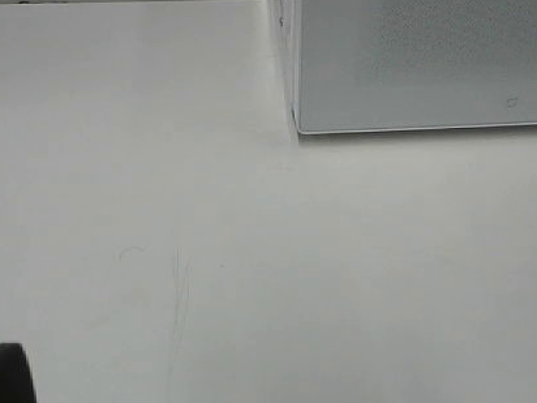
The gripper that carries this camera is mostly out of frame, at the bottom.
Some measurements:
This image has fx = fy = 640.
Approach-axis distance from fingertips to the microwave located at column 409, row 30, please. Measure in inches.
15.2 inches from the fingertips.

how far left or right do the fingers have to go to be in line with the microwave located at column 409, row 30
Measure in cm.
Looks like 8.9 centimetres right.

